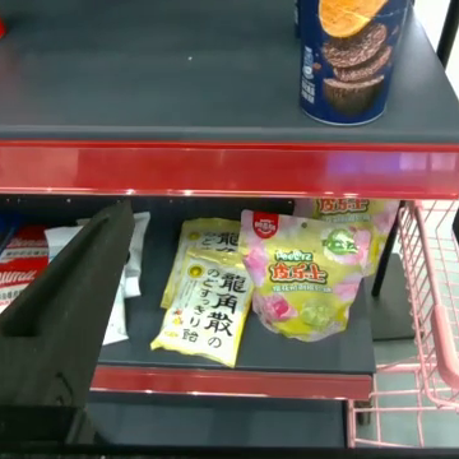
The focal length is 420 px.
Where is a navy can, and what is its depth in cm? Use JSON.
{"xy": [347, 27], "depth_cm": 24.9}
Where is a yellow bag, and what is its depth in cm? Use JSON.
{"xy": [203, 324], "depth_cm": 63.2}
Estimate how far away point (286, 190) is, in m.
0.31
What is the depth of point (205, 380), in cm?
61.5
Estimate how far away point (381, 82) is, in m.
0.28
